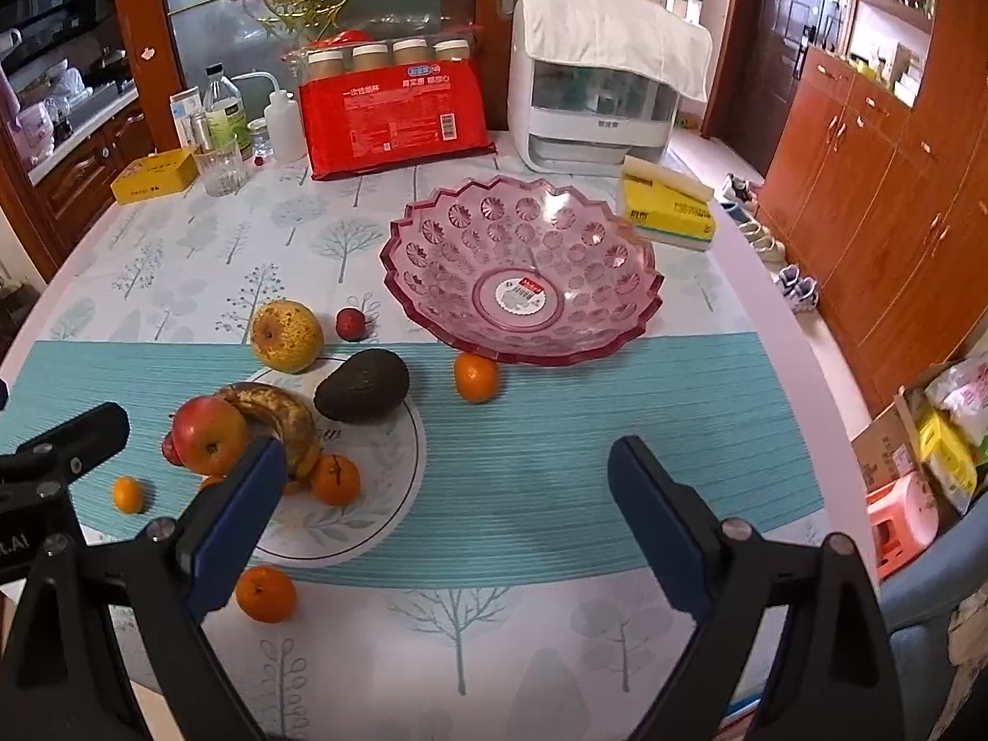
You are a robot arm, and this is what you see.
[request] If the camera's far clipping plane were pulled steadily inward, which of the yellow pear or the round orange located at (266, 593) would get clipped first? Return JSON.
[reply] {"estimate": "the yellow pear"}
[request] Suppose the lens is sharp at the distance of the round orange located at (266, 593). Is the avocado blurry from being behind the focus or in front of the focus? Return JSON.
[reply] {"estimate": "behind the focus"}
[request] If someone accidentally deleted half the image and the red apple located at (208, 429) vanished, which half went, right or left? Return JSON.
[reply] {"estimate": "left"}
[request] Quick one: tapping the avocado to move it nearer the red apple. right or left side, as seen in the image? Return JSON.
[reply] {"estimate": "right"}
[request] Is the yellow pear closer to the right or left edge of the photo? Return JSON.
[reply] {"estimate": "left"}
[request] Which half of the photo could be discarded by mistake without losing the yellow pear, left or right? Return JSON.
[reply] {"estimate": "right"}
